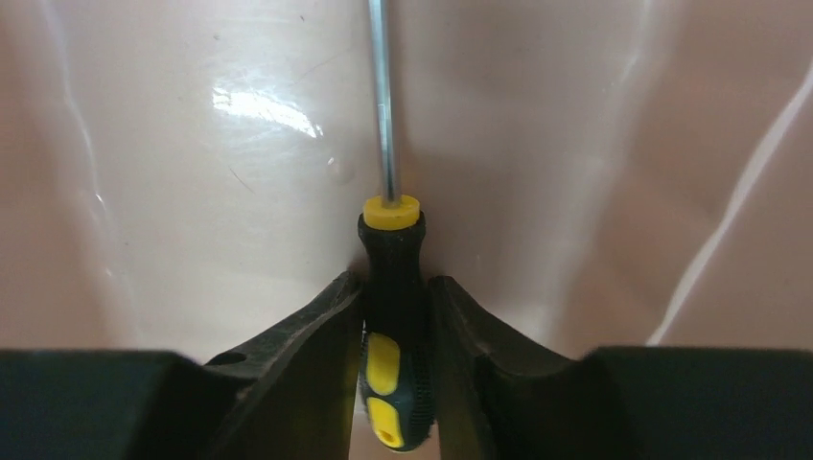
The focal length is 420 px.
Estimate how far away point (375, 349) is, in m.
0.132
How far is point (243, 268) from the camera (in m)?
0.138
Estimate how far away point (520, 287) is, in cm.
14.2
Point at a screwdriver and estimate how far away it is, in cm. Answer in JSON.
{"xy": [393, 371], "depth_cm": 13.2}
